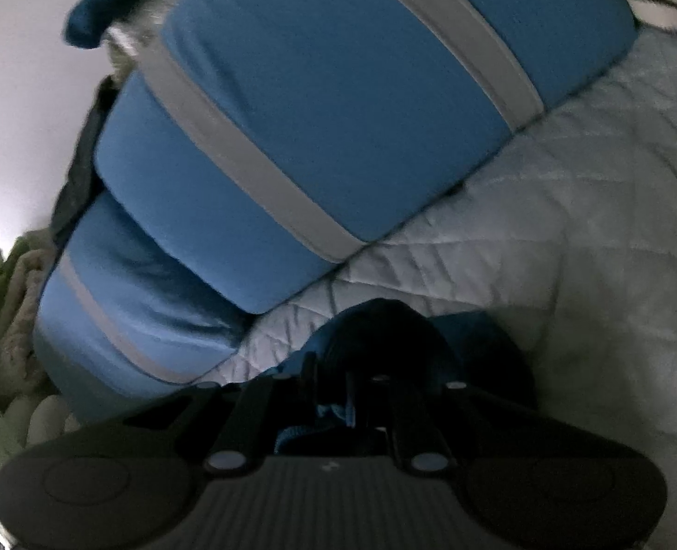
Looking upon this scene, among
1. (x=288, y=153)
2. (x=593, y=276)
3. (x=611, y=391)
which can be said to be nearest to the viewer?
(x=611, y=391)

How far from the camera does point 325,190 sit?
0.994 ft

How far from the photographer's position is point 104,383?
52.9 cm

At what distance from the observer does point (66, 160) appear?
61.0 cm

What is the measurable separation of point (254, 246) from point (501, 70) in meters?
0.292

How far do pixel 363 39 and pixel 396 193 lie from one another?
137mm

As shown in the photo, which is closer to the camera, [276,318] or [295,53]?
[295,53]

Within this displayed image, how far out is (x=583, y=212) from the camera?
17.9 centimetres

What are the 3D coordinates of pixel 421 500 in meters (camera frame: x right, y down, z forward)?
(0.013, 0.035, 0.045)

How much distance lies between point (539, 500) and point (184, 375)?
56.1 cm

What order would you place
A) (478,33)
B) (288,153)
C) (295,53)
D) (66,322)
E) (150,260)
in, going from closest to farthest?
(478,33), (295,53), (288,153), (150,260), (66,322)

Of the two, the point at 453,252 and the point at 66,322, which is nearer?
the point at 453,252

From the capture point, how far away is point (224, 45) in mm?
238

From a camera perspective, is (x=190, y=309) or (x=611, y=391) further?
(x=190, y=309)

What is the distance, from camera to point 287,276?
379 millimetres

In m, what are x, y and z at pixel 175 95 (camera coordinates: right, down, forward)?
(-0.155, -0.173, 0.272)

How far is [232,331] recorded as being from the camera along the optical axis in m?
0.443

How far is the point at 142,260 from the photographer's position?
40.7 centimetres

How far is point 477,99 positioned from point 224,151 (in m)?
0.227

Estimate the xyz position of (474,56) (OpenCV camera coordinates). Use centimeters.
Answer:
(10.7, -16.8, 21.3)

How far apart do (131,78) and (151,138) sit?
8.3 cm

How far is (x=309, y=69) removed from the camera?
24.1cm

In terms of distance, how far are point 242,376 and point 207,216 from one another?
0.689 feet
